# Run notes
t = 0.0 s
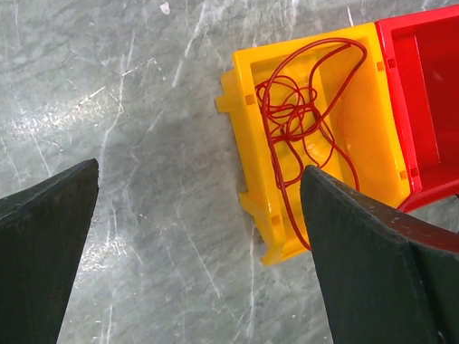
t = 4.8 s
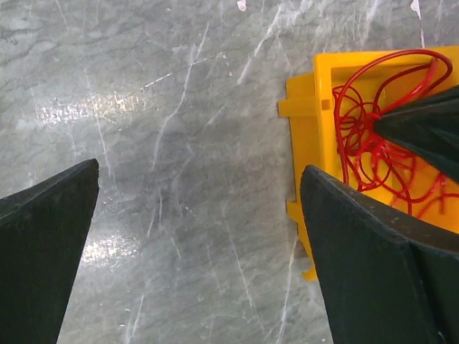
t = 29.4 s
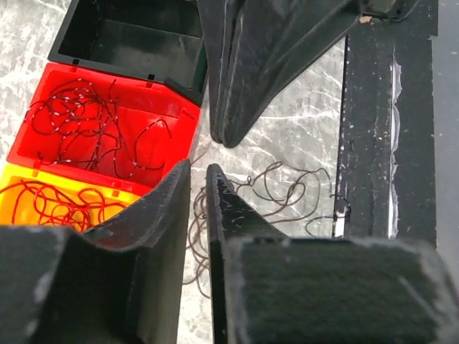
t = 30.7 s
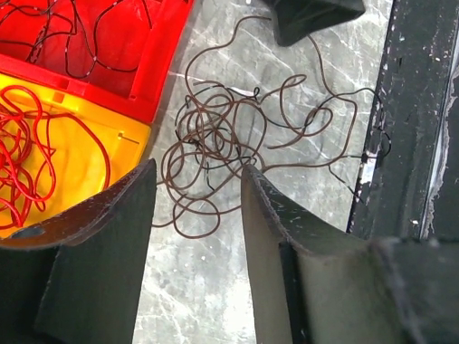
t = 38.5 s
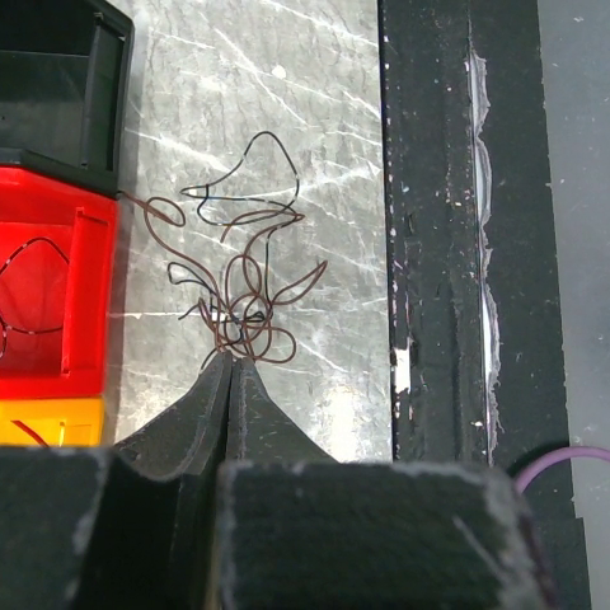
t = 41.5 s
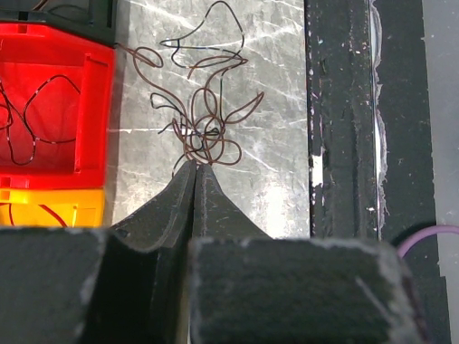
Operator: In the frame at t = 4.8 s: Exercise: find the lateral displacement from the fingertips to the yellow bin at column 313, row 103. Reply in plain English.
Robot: Looks like 7.7 centimetres to the right.
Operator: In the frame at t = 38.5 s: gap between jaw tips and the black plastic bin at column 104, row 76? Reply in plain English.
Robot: Approximately 24.2 centimetres.
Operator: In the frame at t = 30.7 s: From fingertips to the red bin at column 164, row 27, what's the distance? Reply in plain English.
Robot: It's 16.3 centimetres.
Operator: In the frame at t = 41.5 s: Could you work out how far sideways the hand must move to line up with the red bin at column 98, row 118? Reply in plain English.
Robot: Estimate: 9.2 centimetres to the left.
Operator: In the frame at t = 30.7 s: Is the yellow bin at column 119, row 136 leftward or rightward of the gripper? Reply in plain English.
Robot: Going by the photo, left.
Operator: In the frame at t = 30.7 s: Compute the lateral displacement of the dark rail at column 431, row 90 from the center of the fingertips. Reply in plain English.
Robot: Roughly 20.6 centimetres to the right for the dark rail at column 431, row 90.
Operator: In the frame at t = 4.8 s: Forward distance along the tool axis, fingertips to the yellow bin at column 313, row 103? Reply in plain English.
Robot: Approximately 9.4 centimetres.
